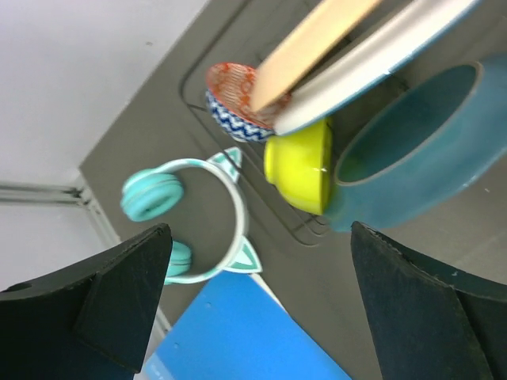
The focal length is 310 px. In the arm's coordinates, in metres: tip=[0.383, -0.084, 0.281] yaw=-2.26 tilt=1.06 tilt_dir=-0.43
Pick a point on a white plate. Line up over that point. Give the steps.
White plate: at (423, 20)
Where the gripper would land: (347, 230)
Offset right in the picture ≈ 0.082 m
Offset up in the picture ≈ 0.131 m
Picture right, in the arm's axes = (cos(yaw), sin(yaw)) = (cos(-2.26), sin(-2.26)) = (-0.636, -0.772)
Picture up, in the arm's axes = (-sin(yaw), cos(yaw)) = (0.772, -0.636)
Move = offset right · picture right + offset up · picture up = 0.082 · (-0.636, -0.772) + 0.131 · (0.772, -0.636) = (0.049, -0.147) m
New position = tip + move = (0.383, -0.084) + (0.049, -0.147) = (0.432, -0.231) m
Length of the move = √(0.049² + (-0.147)²) = 0.155 m
Already lined up (within 0.02 m)? 0.155 ≥ 0.02, so no
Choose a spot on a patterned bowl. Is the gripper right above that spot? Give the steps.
Patterned bowl: at (230, 81)
Where the gripper would land: (347, 230)
Offset right in the picture ≈ -0.118 m
Offset up in the picture ≈ 0.180 m
Picture right, in the arm's axes = (cos(yaw), sin(yaw)) = (cos(-2.26), sin(-2.26)) = (-0.636, -0.772)
Picture up, in the arm's axes = (-sin(yaw), cos(yaw)) = (0.772, -0.636)
Move = offset right · picture right + offset up · picture up = -0.118 · (-0.636, -0.772) + 0.180 · (0.772, -0.636) = (0.214, -0.023) m
New position = tip + move = (0.383, -0.084) + (0.214, -0.023) = (0.597, -0.107) m
Length of the move = √(0.214² + (-0.023)²) = 0.215 m
Lined up (within 0.02 m)? 0.215 ≥ 0.02, so no
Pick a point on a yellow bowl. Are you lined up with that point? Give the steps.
Yellow bowl: at (296, 157)
Where the gripper would land: (347, 230)
Offset right in the picture ≈ -0.023 m
Offset up in the picture ≈ 0.067 m
Picture right, in the arm's axes = (cos(yaw), sin(yaw)) = (cos(-2.26), sin(-2.26)) = (-0.636, -0.772)
Picture up, in the arm's axes = (-sin(yaw), cos(yaw)) = (0.772, -0.636)
Move = offset right · picture right + offset up · picture up = -0.023 · (-0.636, -0.772) + 0.067 · (0.772, -0.636) = (0.066, -0.025) m
New position = tip + move = (0.383, -0.084) + (0.066, -0.025) = (0.449, -0.109) m
Length of the move = √(0.066² + (-0.025)²) = 0.071 m
Lined up (within 0.02 m)? 0.071 ≥ 0.02, so no
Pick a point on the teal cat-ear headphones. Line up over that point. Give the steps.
Teal cat-ear headphones: at (152, 191)
Where the gripper would land: (347, 230)
Offset right in the picture ≈ -0.251 m
Offset up in the picture ≈ 0.054 m
Picture right, in the arm's axes = (cos(yaw), sin(yaw)) = (cos(-2.26), sin(-2.26)) = (-0.636, -0.772)
Picture up, in the arm's axes = (-sin(yaw), cos(yaw)) = (0.772, -0.636)
Move = offset right · picture right + offset up · picture up = -0.251 · (-0.636, -0.772) + 0.054 · (0.772, -0.636) = (0.201, 0.159) m
New position = tip + move = (0.383, -0.084) + (0.201, 0.159) = (0.584, 0.075) m
Length of the move = √(0.201² + 0.159²) = 0.256 m
Already lined up (within 0.02 m)? 0.256 ≥ 0.02, so no
